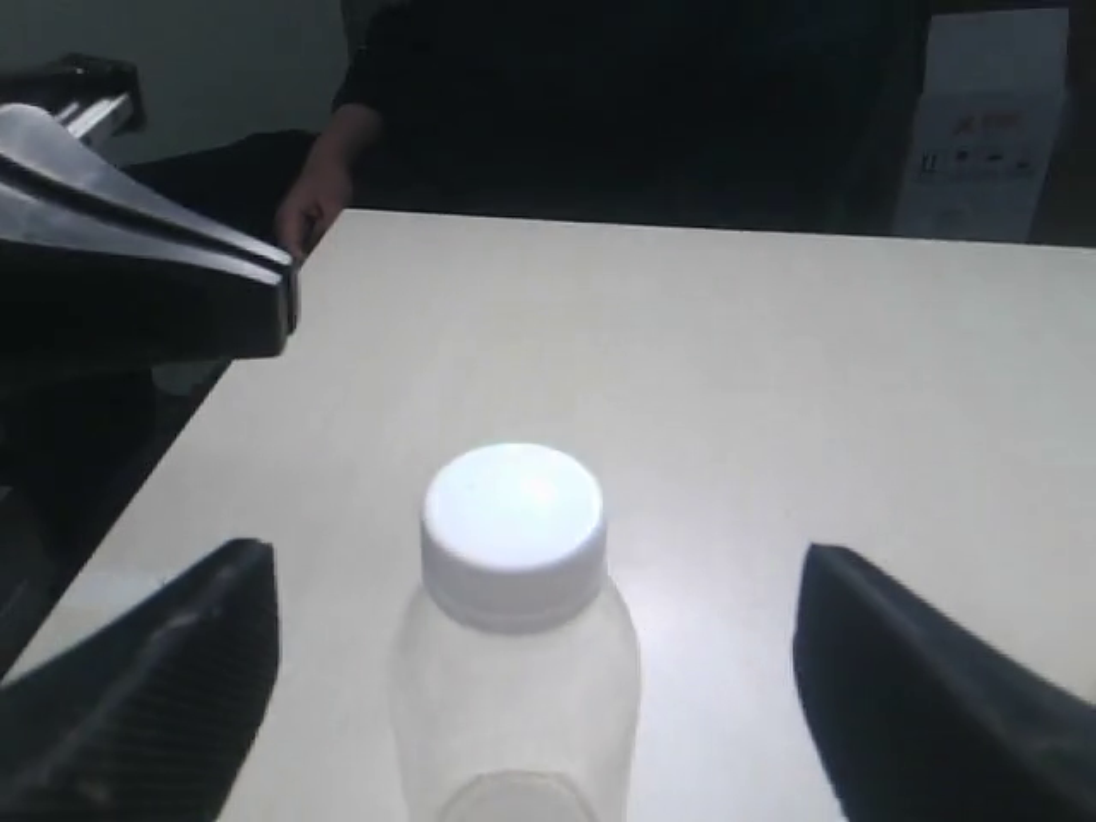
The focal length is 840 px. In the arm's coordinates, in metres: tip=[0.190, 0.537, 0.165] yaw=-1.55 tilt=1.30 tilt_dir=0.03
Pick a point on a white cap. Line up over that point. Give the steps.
White cap: at (514, 514)
Spot straight below the gripper: below the picture
Gap right in the picture ≈ -0.006 m
Gap up in the picture ≈ 0.043 m
Picture right, in the arm's axes = (cos(yaw), sin(yaw)) = (cos(-1.55), sin(-1.55)) = (0.021, -1.000)
Picture up, in the arm's axes = (-sin(yaw), cos(yaw)) = (1.000, 0.021)
Move = gap right × picture right + gap up × picture up = -0.006 × (0.021, -1.000) + 0.043 × (1.000, 0.021) = (0.043, 0.007) m
Target = tip + move = (0.190, 0.537) + (0.043, 0.007) = (0.233, 0.544) m
Distance to move = √(0.043² + 0.007²) = 0.044 m
Lined up to begin with (within 0.02 m)? 0.044 ≥ 0.02, so no
